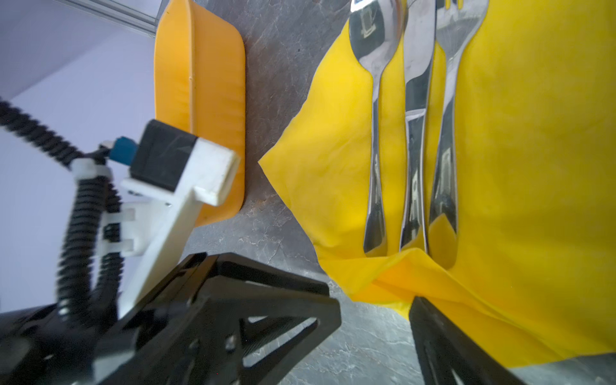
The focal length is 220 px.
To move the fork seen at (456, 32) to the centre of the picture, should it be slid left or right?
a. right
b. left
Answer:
b
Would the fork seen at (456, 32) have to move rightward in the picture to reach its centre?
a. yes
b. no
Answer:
b
